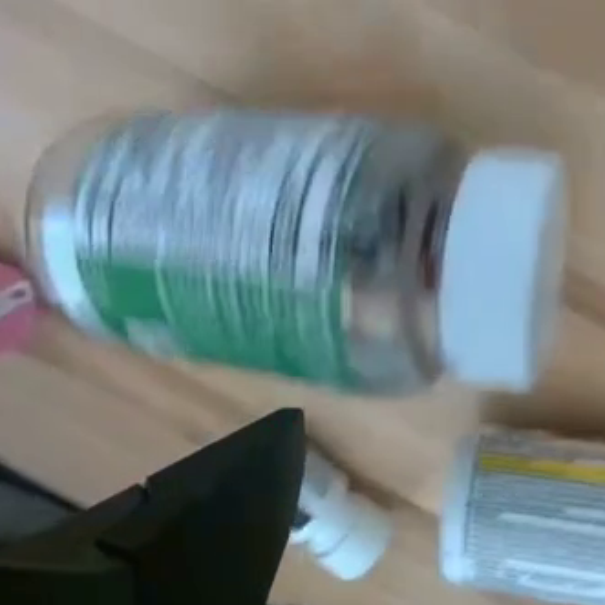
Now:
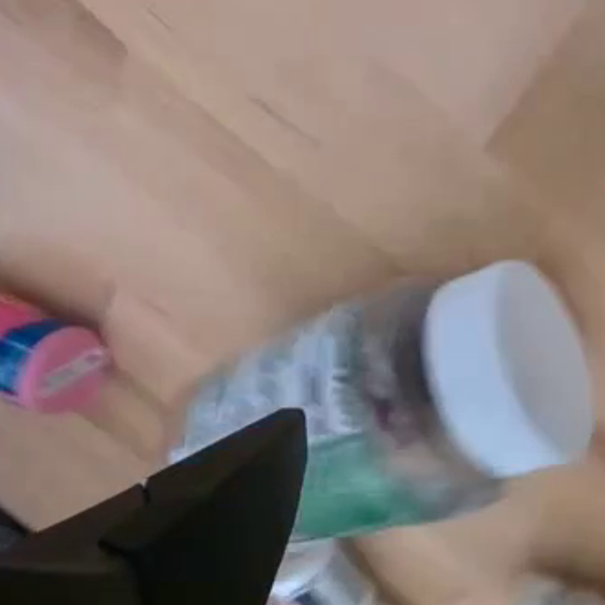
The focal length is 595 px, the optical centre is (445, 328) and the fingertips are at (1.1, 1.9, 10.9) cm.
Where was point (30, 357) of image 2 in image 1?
out of view
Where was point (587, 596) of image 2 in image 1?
[531, 435]
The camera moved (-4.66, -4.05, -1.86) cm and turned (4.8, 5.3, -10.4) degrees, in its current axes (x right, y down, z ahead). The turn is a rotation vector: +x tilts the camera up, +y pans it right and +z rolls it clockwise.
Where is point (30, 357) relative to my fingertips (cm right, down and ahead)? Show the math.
Same point in image 1: out of view, so can't triangulate
Estimated depth ~ 21.9 cm
Right of the camera ~ -15.5 cm
Down from the camera ~ 1.1 cm
From the fingertips = (right, down, depth) - fingertips = (-15.5, 1.1, 21.9) - (1.1, 1.9, 10.9) = (-16.6, -0.8, 11.0) cm
Between the fingers? no
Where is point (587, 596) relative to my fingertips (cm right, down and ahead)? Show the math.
Same point in image 1: (531, 435)
Lens distortion: small
Corrected for the turn = (531, 435) rotated by (-4.8, -5.3, 10.4) degrees = (451, 495)
Disparity in x = 451 - 587 = -136 px
Pixels from centre = 451 - 445 = 6 px
Depth = (focal length * move right - pixels from centre * move ahead) / disparity = (595 * (-4.66) - 6 * (-1.86)) / (-136) = (-2772.7 - (-11.16)) / (-136) = -2761.54 / (-136) = 20.3 cm
Right of the camera = (x - centre x) * depth / focal length = (587 - 445) * 20.3 / 595 = 4.8 cm
Down from the camera = (y - centre y) * depth / focal length = (596 - 328) * 20.3 / 595 = 9.1 cm
From the fingertips = (right, down, depth) - fingertips = (4.8, 9.1, 20.3) - (1.1, 1.9, 10.9) = (3.7, 7.2, 9.4) cm
Between the fingers? no
